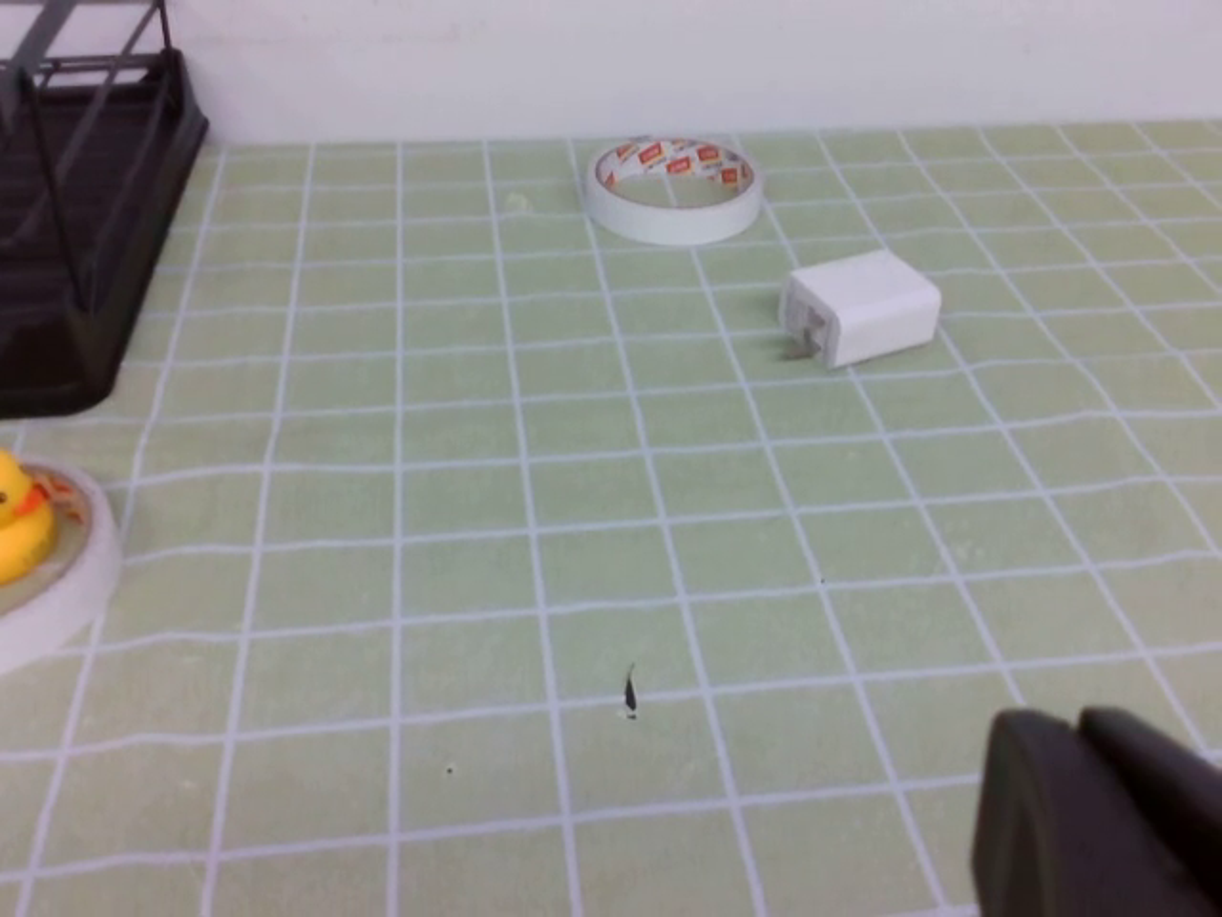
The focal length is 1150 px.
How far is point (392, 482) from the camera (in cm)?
43.5
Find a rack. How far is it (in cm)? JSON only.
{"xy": [73, 304], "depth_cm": 45.5}
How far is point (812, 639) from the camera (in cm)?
38.1
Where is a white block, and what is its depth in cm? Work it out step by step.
Position in the image: (867, 306)
Opposite edges: (783, 326), (937, 290)
Span in pixels = √((937 - 783)² + (326 - 290)²) = 158 px
True span ≈ 6.7 cm
Distance = focal length · true span / span in pixels = 1150 · 6.7 / 158 = 48.8 cm
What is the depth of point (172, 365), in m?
0.488
